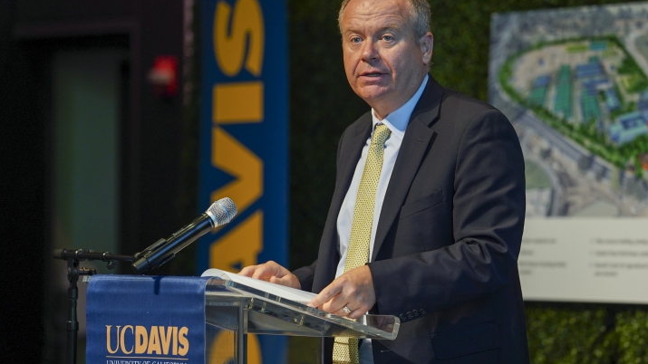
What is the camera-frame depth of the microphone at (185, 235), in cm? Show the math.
Opposite edges: (134, 270), (235, 204)
Real span across the view ~ 20.8 cm
Span in the image = sqrt((235 - 134)**2 + (270 - 204)**2) = 121 px
Focal length ~ 3110 px
Depth = focal length * real span / span in the image = 3110 * 20.8 / 121 = 534.6 cm
